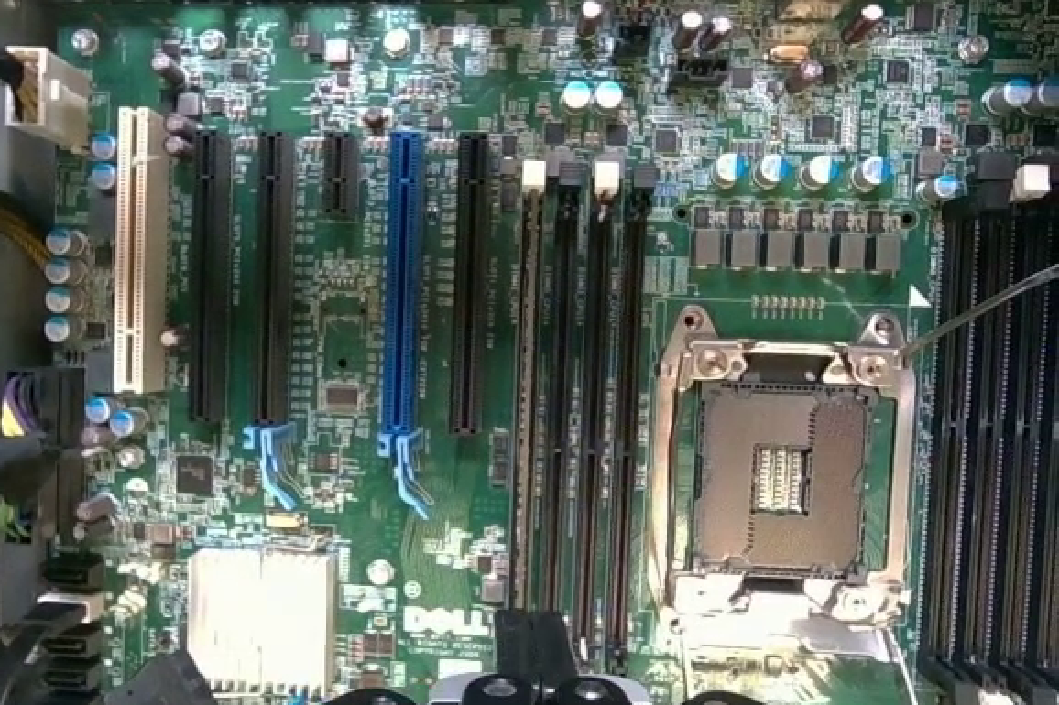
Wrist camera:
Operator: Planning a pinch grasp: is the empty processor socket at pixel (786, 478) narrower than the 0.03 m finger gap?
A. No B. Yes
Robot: A. No
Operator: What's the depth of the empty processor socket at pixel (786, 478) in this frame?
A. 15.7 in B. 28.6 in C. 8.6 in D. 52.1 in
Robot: C. 8.6 in
